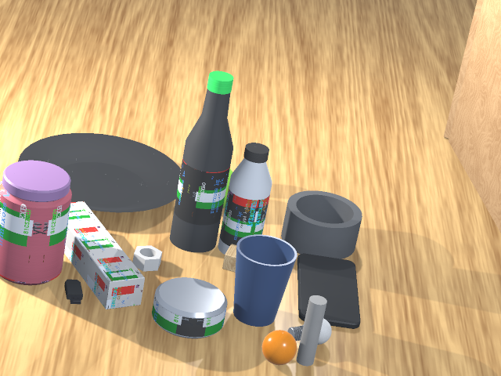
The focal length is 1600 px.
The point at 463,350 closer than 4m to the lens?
Yes.
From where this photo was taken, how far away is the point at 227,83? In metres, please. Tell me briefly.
About 1.9m from the camera.
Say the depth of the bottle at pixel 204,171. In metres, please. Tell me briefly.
2.0m from the camera.
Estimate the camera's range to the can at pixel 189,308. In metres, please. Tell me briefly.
Approximately 1.8m.
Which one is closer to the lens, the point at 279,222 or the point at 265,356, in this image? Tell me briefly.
The point at 265,356, by the look of it.
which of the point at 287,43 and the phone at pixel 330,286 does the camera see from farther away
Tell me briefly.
The point at 287,43.
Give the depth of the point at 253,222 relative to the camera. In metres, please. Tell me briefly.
The camera is 2.0m from the point at 253,222.
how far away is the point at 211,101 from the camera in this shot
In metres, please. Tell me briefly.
Its depth is about 1.9m.
